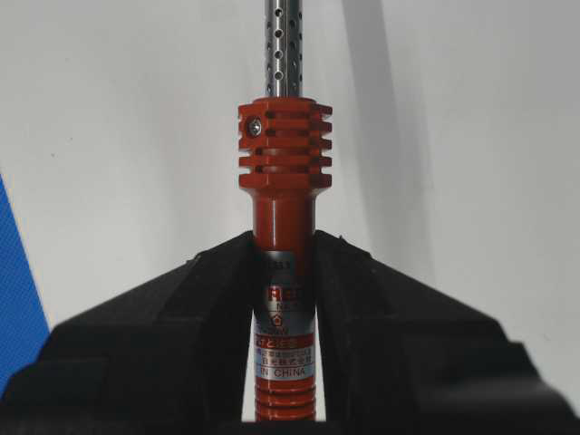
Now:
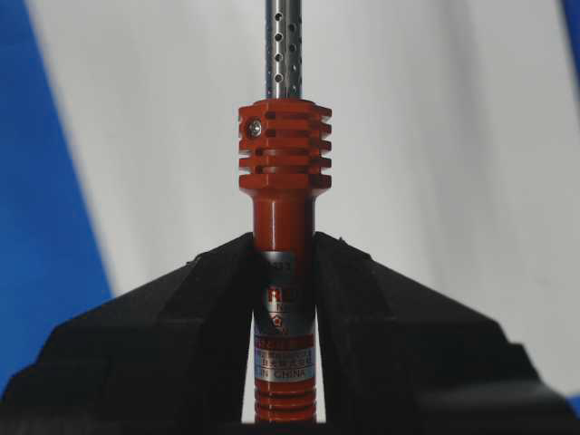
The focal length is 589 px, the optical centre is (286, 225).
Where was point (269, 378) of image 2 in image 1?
moved
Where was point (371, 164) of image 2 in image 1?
[366, 202]
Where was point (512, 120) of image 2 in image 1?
[540, 158]
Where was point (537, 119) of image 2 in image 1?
[569, 158]
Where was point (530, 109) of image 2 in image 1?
[563, 146]
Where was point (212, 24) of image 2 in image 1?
[177, 17]
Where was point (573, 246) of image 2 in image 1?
out of view
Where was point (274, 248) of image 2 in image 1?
moved
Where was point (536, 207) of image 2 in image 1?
[551, 258]
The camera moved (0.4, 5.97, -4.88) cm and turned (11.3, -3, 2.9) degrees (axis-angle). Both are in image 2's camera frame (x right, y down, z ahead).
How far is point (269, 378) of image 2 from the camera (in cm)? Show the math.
Match in image 1: it moved, so can't triangulate
Estimated depth ~ 14.9 cm
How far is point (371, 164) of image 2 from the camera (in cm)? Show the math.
Match in image 1: (366, 202)
Lens distortion: small
Corrected for the turn = (366, 202) rotated by (-11.3, 3, -2.9) degrees = (401, 314)
Shift in y = 314 - 164 = 150 px
Pixels from centre = 314 - 225 = 89 px
Depth = (focal length * move down - pixels from centre * move ahead) / shift = (589 * 5.97 - 89 * (-4.88)) / 150 = (3516.33 - (-434.32)) / 150 = 3950.65 / 150 = 26.3 cm
